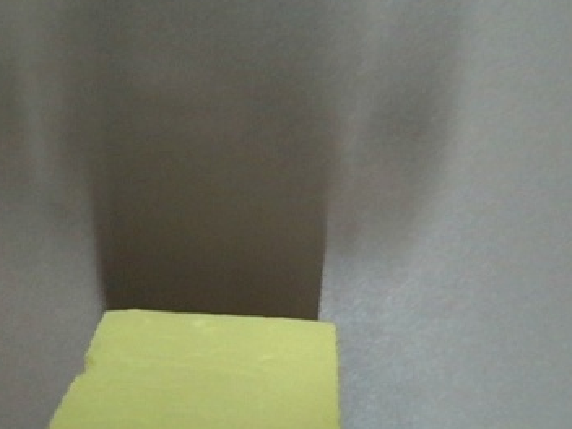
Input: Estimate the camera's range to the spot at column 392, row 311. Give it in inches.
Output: Relative to the camera, the spot at column 392, row 311 sits at a depth of 7.7 in.
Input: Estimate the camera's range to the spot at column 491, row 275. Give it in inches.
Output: Relative to the camera, the spot at column 491, row 275 sits at a depth of 7.6 in.
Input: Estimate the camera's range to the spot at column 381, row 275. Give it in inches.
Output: Relative to the camera, the spot at column 381, row 275 sits at a depth of 7.6 in.
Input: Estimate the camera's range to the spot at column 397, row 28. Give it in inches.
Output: Relative to the camera, the spot at column 397, row 28 sits at a depth of 6.8 in.
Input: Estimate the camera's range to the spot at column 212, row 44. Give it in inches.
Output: Relative to the camera, the spot at column 212, row 44 sits at a depth of 6.9 in.
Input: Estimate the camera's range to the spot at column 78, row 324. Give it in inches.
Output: Relative to the camera, the spot at column 78, row 324 sits at a depth of 7.9 in.
